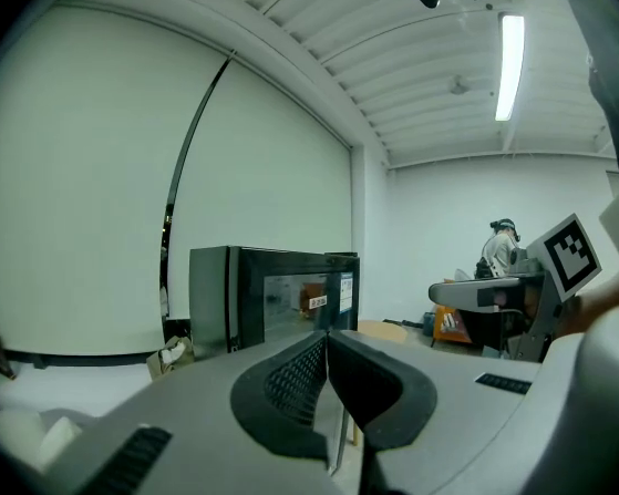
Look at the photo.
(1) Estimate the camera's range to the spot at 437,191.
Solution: About 2.077 metres.
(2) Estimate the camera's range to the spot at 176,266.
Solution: About 0.784 metres.
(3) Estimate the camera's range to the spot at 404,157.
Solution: About 2.300 metres.
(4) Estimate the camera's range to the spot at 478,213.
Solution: About 1.671 metres.
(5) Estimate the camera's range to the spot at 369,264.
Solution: About 1.874 metres.
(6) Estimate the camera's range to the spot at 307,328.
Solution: About 0.322 metres.
